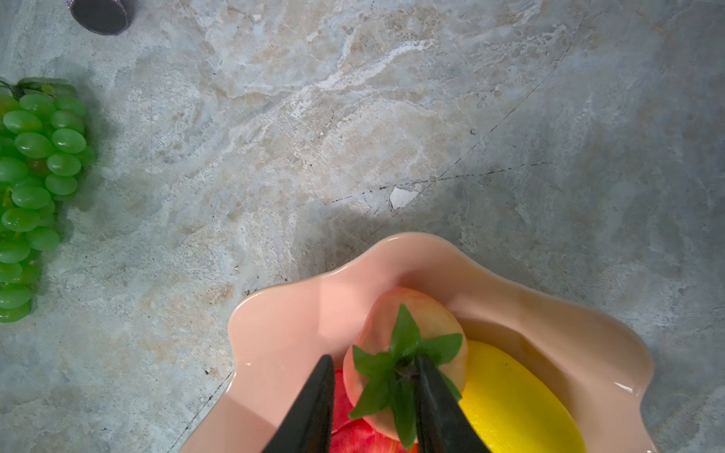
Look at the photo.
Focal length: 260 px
How far apart are the fingertips and the wrinkled yellow fruit? Answer in centimetres. roughly 7.3cm
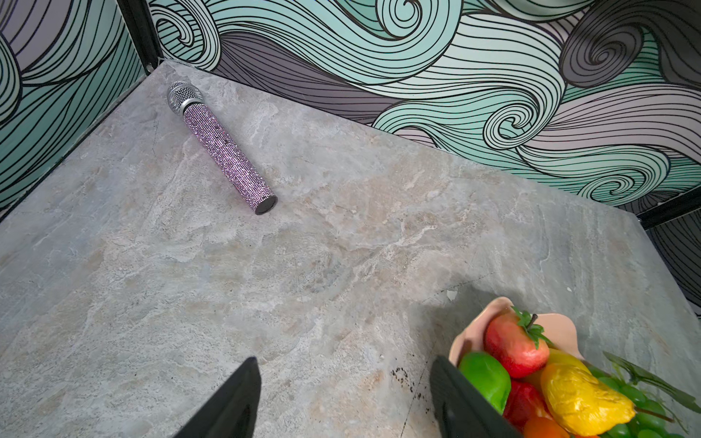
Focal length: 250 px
How far apart are the fingertips and the sparkly purple microphone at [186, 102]? Answer in centimetres. roughly 42.1cm
